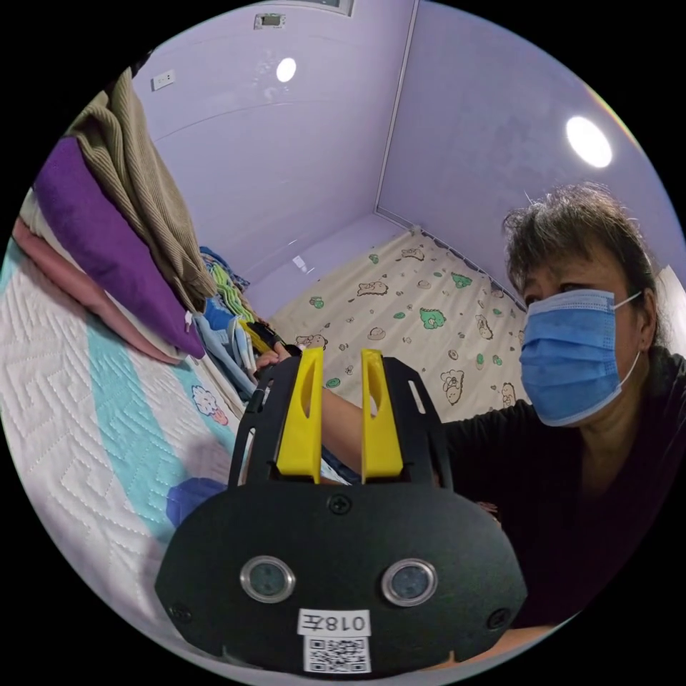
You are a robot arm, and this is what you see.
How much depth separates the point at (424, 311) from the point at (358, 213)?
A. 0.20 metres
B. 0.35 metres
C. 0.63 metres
C
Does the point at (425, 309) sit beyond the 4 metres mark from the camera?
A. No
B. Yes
A
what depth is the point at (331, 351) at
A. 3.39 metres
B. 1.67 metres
B
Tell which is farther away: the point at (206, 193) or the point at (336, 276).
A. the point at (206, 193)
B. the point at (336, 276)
B
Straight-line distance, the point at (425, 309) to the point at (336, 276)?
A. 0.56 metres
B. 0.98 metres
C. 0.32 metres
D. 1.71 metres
B
